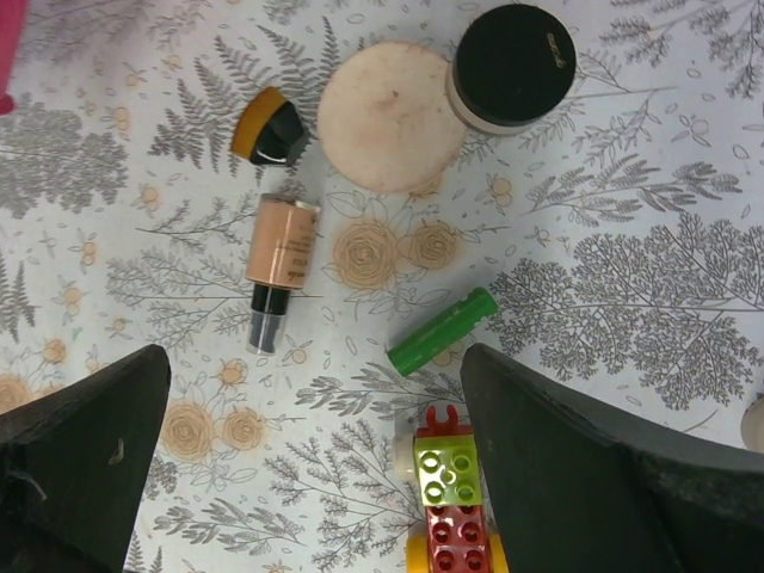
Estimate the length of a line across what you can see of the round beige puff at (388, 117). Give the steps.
Physical size ≈ 8.7 cm
Endpoints: (370, 48), (407, 191)
Size in pixels = √((407 - 370)² + (191 - 48)²) = 148 px
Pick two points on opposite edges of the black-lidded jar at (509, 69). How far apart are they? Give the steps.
Physical size ≈ 6.0 cm
Endpoints: (468, 28), (550, 110)
Size in pixels = √((550 - 468)² + (110 - 28)²) = 116 px
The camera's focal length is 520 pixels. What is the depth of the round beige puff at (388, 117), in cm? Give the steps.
Distance = focal length · physical size / size in pixels = 520 · 8.7 / 148 = 30.6 cm
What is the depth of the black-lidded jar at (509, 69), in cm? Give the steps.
Distance = focal length · physical size / size in pixels = 520 · 6.0 / 116 = 26.9 cm
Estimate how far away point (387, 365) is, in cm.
32.2
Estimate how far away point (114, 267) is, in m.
0.362
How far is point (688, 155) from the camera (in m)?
0.279
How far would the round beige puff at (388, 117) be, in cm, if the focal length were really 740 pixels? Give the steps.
Distance = focal length · physical size / size in pixels = 740 · 8.7 / 148 = 43.5 cm
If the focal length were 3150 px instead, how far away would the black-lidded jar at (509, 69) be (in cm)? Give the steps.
Distance = focal length · physical size / size in pixels = 3150 · 6.0 / 116 = 162.9 cm
